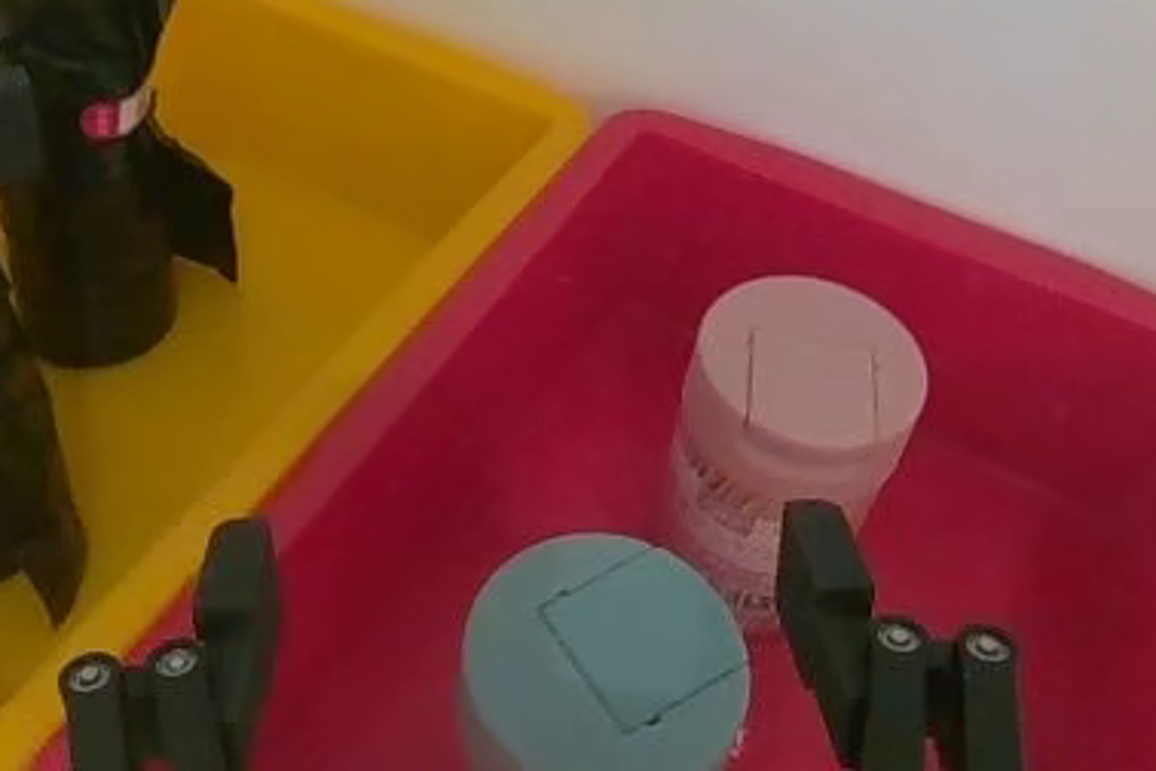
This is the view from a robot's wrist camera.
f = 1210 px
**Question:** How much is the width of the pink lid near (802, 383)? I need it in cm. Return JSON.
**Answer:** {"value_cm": 4.9}

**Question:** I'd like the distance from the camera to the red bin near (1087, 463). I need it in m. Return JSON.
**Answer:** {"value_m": 0.315}

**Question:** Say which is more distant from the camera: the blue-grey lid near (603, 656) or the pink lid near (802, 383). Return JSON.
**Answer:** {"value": "pink lid"}

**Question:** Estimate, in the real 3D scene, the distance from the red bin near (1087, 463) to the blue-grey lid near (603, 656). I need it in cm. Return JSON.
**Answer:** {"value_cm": 17.9}

